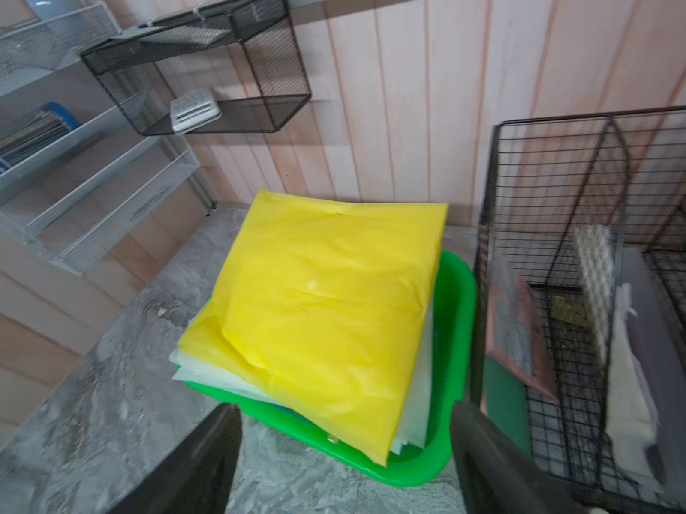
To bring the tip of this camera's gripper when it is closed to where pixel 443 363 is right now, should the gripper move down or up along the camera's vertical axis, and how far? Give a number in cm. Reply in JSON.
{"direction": "down", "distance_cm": 6.1}

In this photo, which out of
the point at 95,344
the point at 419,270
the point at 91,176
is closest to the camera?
the point at 419,270

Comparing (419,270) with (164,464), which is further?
(419,270)

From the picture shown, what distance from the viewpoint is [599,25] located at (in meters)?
0.304

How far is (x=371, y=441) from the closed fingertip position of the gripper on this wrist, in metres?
0.179

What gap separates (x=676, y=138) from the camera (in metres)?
0.331

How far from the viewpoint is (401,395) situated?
10.05 inches

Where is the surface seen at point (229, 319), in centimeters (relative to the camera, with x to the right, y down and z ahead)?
(-14.3, 7.4, 37.1)

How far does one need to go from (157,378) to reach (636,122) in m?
0.804

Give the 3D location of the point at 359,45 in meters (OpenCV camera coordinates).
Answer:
(0.025, -0.297, 0.430)

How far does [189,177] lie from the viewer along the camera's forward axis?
771 millimetres

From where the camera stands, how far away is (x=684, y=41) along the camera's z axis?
0.927ft

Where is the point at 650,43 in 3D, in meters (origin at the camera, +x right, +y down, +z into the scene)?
(0.329, -0.212, 0.295)

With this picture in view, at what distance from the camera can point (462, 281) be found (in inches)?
13.54

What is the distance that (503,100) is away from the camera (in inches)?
15.51

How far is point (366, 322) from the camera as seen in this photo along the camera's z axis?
11.79 inches

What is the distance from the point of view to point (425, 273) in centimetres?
31.0

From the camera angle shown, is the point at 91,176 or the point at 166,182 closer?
the point at 91,176

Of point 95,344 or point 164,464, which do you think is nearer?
point 164,464

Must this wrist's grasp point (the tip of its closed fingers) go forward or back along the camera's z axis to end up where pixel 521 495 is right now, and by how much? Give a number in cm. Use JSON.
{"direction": "back", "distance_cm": 3.6}

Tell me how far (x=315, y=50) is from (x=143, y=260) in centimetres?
59.1

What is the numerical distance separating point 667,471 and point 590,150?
0.348m

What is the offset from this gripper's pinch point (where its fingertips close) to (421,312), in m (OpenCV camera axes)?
(0.077, 0.003, 0.196)

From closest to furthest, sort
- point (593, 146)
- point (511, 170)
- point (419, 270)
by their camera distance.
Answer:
1. point (419, 270)
2. point (593, 146)
3. point (511, 170)

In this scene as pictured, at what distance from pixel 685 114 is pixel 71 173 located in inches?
36.01

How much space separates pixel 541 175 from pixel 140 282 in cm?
85.5

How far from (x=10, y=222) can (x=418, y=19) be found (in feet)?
2.302
